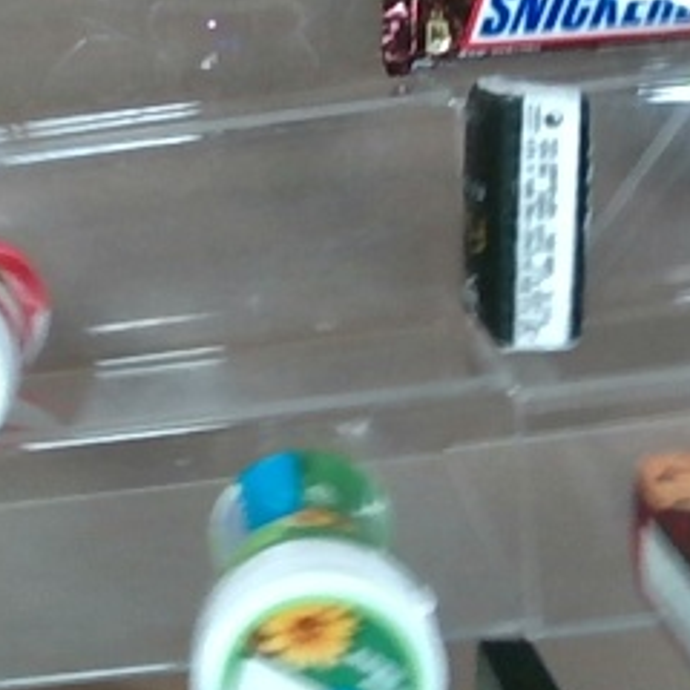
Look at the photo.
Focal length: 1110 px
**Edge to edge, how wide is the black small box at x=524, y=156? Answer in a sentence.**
Measured across, the black small box at x=524, y=156 comes to 3.6 centimetres.

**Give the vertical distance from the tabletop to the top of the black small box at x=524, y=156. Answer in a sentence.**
Measured up from the tabletop, the highest point of the black small box at x=524, y=156 is at 14.3 centimetres.

